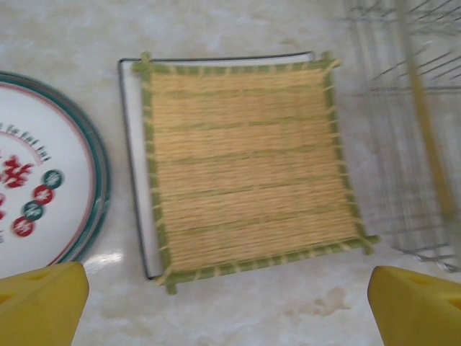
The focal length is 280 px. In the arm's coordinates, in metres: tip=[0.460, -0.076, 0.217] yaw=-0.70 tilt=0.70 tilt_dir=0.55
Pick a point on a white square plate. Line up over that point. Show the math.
White square plate: at (133, 144)
Going straight down, the gripper lands at: (179, 250)
Error right in the picture ≈ -0.046 m
Error up in the picture ≈ 0.098 m
Picture right, in the arm's axes = (cos(yaw), sin(yaw)) = (cos(-0.70), sin(-0.70)) = (0.765, -0.644)
Picture up, in the arm's axes = (-sin(yaw), cos(yaw)) = (0.644, 0.765)
Move = error right × picture right + error up × picture up = -0.046 × (0.765, -0.644) + 0.098 × (0.644, 0.765) = (0.028, 0.105) m
Target = tip + move = (0.460, -0.076) + (0.028, 0.105) = (0.488, 0.029) m
Length of the move = √(0.028² + 0.105²) = 0.109 m
Already lined up (within 0.02 m)? 0.109 ≥ 0.02, so no
